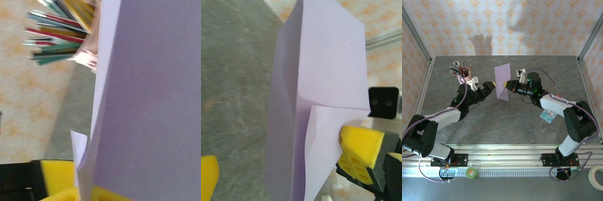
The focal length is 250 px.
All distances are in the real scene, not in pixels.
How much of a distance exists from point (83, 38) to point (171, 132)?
0.707ft

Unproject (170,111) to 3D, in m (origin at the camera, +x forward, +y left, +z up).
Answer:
(0.173, -0.048, -0.007)

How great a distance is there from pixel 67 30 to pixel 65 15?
0.80 inches

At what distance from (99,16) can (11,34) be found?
1.266 ft

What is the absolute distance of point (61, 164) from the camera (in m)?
0.213

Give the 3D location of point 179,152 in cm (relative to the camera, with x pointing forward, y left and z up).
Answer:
(17.0, -5.3, -3.5)

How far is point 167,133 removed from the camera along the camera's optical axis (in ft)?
0.561

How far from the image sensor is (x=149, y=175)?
0.164 metres

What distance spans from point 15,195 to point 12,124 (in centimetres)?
46.7

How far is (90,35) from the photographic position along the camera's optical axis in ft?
1.067

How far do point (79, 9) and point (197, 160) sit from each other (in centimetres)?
24.4

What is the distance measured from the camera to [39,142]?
2.259 feet

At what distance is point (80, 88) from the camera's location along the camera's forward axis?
0.579 metres

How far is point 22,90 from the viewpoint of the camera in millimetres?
656

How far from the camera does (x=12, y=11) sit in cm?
62.8

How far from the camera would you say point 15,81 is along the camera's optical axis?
64.6 cm

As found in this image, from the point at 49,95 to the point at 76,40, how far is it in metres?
0.370

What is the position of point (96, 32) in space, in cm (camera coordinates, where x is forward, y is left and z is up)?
(32.7, 0.5, 8.8)
